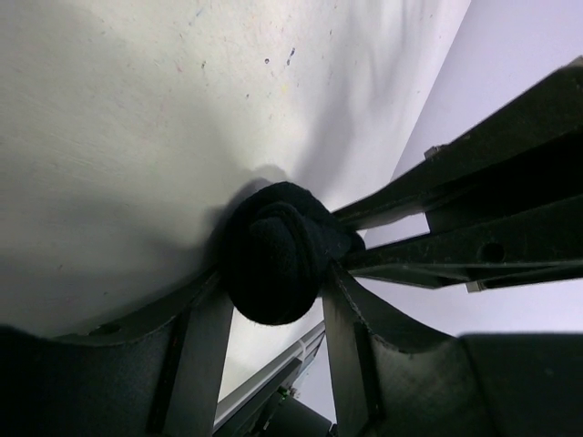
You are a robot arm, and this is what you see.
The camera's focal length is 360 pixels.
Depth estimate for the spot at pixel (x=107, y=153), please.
about 7.5 centimetres
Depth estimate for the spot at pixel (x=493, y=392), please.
about 3.0 centimetres
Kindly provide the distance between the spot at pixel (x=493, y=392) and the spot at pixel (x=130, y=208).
about 8.2 centimetres
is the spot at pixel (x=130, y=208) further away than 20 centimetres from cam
no
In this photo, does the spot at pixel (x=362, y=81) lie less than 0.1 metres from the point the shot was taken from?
no
